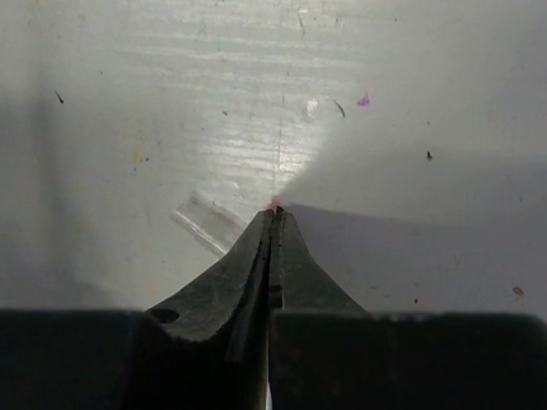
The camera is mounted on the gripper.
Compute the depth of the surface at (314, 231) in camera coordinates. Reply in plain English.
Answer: The camera is 15.0 cm from the surface at (314, 231).
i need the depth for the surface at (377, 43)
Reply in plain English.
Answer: Somewhere near 12.5 cm.
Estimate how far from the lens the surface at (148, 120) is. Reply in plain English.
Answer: Close to 15.5 cm.
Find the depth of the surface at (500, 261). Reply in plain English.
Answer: That's 13.5 cm.
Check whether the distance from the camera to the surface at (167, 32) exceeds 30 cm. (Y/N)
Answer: N.
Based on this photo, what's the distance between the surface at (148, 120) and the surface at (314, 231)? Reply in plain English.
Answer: Approximately 6.1 cm.
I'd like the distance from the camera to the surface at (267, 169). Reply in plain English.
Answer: I'd say 14.8 cm.
